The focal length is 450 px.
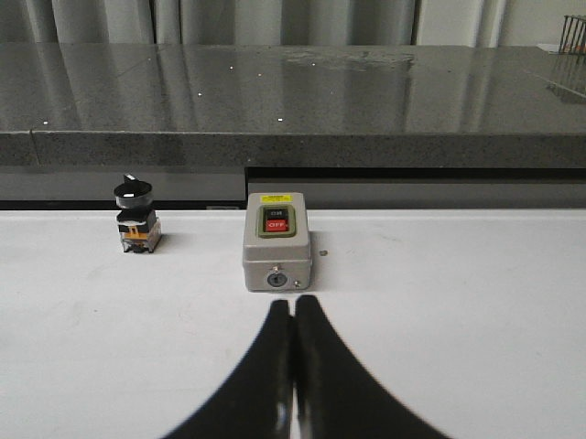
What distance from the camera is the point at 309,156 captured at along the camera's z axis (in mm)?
492

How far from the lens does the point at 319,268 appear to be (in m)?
0.43

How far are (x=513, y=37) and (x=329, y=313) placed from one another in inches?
36.83

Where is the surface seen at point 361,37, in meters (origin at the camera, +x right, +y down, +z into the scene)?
(0.173, -0.416, 1.101)

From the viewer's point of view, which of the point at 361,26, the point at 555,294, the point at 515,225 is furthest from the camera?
the point at 361,26

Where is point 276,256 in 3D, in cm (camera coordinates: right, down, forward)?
(-1.2, 4.0, 37.8)

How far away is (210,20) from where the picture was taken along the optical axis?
1.06 m

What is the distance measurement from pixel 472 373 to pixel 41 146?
0.46 metres

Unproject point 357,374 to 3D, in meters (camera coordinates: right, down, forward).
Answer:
(0.012, 0.028, 0.077)

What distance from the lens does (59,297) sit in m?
0.39

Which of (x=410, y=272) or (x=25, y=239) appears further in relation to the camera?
(x=25, y=239)

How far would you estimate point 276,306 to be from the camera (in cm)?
10.4

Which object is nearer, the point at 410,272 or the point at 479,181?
the point at 410,272

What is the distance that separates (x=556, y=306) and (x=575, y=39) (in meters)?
0.77

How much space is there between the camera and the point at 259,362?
8.1cm

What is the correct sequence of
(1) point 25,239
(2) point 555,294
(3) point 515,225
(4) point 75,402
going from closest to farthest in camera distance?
1. (4) point 75,402
2. (2) point 555,294
3. (1) point 25,239
4. (3) point 515,225

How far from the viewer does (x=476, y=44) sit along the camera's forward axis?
3.379 feet

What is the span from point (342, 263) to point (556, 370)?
0.19m

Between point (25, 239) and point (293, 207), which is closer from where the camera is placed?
point (293, 207)

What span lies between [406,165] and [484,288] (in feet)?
0.51

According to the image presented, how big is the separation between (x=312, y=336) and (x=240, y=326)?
0.929 ft

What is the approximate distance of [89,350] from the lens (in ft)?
1.11

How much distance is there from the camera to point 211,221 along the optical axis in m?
0.51
